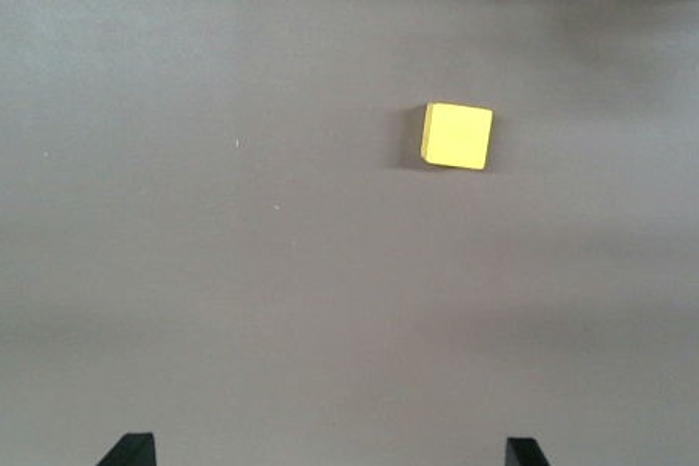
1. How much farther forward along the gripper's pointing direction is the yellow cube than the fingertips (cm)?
34.2
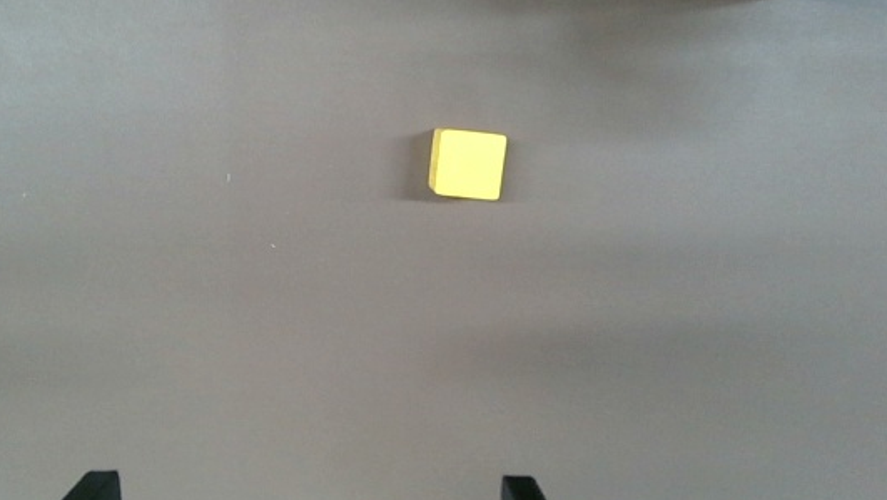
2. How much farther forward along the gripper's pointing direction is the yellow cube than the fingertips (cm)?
33.8
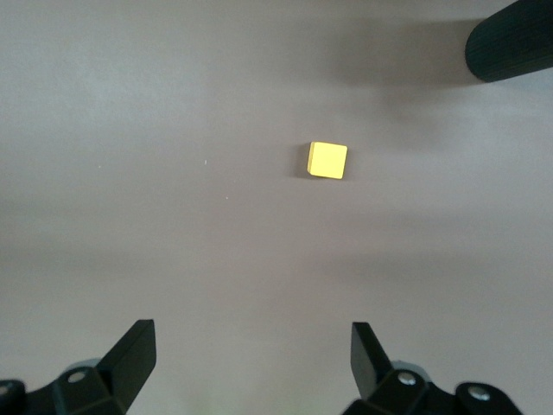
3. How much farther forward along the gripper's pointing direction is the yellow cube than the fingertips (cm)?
35.1
